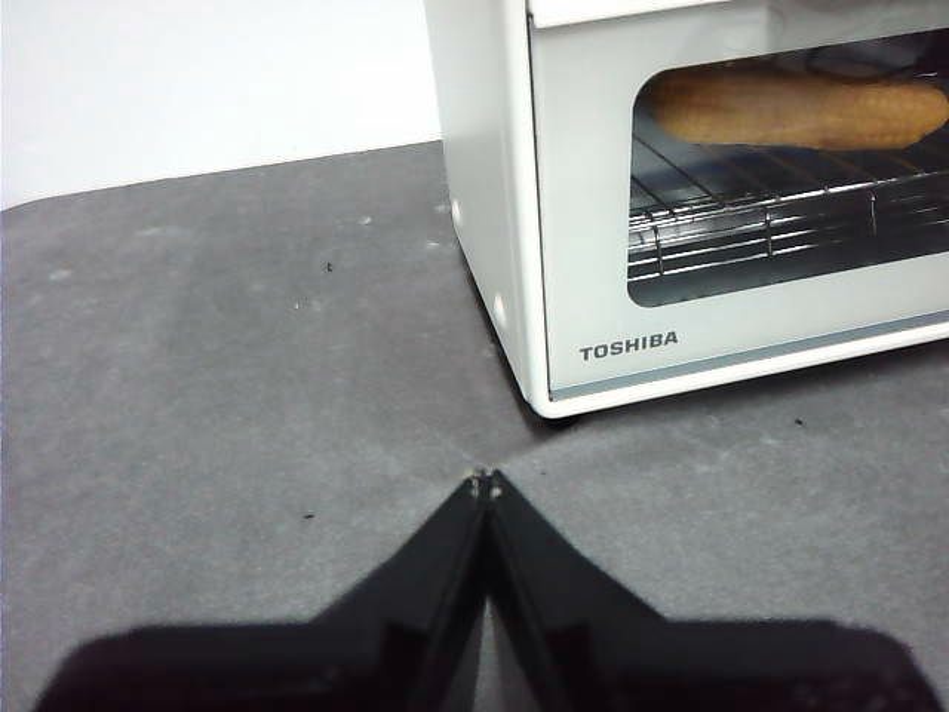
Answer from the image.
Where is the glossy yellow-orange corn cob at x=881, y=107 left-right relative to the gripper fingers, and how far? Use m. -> right by 0.152 m
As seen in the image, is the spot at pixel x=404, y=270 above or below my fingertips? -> above
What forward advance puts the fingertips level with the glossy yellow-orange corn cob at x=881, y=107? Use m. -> 0.174 m
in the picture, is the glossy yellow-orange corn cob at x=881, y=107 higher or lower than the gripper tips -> higher
